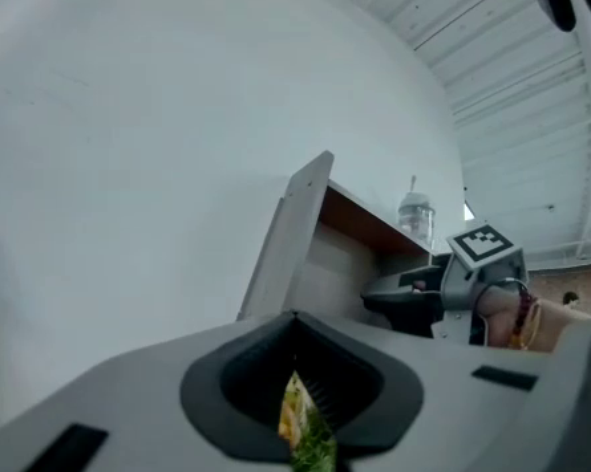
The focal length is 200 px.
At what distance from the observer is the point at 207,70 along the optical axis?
0.32 m

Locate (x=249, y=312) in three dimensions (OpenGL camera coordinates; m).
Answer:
(-0.072, -0.121, -0.305)

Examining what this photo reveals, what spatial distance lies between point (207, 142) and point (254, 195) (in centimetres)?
13.1

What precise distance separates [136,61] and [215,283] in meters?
0.47

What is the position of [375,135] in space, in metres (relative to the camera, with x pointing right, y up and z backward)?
(0.249, 0.304, -0.547)

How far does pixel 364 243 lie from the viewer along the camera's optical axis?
0.47 metres

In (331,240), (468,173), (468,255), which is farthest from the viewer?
(468,173)

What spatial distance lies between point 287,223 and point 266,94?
311 millimetres

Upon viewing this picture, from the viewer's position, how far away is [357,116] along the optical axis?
1.700 feet

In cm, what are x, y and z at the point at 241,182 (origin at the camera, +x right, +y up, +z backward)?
(-9.9, 9.6, -34.5)

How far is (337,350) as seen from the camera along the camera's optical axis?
0.242ft

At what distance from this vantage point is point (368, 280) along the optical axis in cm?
47.6

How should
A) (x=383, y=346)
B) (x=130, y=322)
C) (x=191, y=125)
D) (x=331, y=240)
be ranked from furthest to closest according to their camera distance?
(x=331, y=240), (x=191, y=125), (x=130, y=322), (x=383, y=346)

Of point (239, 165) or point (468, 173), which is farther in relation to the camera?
point (468, 173)

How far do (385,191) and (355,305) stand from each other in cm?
32.5

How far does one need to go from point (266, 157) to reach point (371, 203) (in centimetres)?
29.8

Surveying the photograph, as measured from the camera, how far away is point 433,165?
0.73 metres

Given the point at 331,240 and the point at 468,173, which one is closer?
the point at 331,240

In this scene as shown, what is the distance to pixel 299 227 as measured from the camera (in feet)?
0.88

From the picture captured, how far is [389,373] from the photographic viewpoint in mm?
53

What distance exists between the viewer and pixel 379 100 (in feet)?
1.94

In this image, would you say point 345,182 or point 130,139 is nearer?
point 130,139

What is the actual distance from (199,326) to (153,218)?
188 mm
